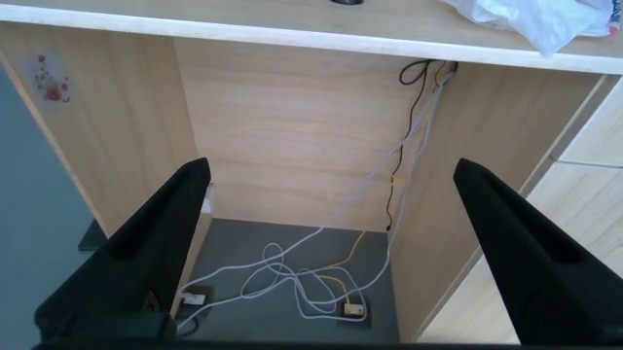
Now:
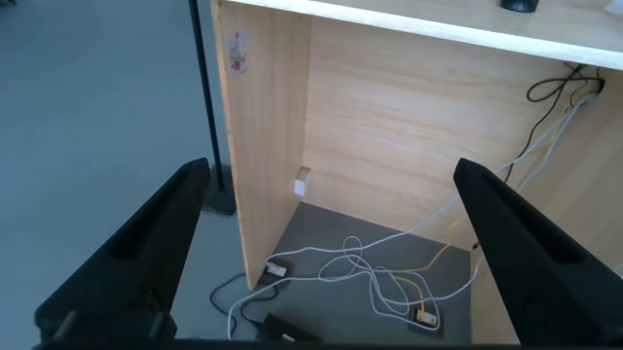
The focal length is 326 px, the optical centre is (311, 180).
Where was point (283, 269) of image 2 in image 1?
[202, 297]
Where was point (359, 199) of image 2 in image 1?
[271, 205]
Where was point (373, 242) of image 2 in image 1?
[292, 245]
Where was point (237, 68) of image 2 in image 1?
[55, 98]
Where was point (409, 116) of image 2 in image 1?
[297, 114]
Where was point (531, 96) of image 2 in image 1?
[404, 80]
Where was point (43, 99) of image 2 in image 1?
out of view
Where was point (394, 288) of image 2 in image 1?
[320, 287]
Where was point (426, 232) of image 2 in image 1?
[343, 224]
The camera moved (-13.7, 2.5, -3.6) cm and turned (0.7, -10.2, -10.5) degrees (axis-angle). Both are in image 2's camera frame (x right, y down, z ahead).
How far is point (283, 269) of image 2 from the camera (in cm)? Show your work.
Same point in image 1: (202, 297)
Lens distortion: small
With the camera's turn undone = (202, 297) rotated by (-0.7, 10.2, 10.5) degrees = (244, 280)
Disparity in x = 244 - 283 = -39 px
Pixels from centre = 244 - 311 = -67 px
Depth = (focal length * move right - pixels from centre * move ahead) / disparity = (326 * (-13.7) - (-67) * (-3.6)) / (-39) = (-4466.2 - 241.2) / (-39) = -4707.4 / (-39) = 120.7 cm
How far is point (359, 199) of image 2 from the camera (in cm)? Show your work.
Same point in image 1: (271, 205)
Lens distortion: small
With the camera's turn undone = (271, 205) rotated by (-0.7, 10.2, 10.5) degrees = (325, 206)
Disparity in x = 325 - 359 = -34 px
Pixels from centre = 325 - 311 = 14 px
Depth = (focal length * move right - pixels from centre * move ahead) / disparity = (326 * (-13.7) - 14 * (-3.6)) / (-34) = (-4466.2 - (-50.4)) / (-34) = -4415.8 / (-34) = 129.9 cm
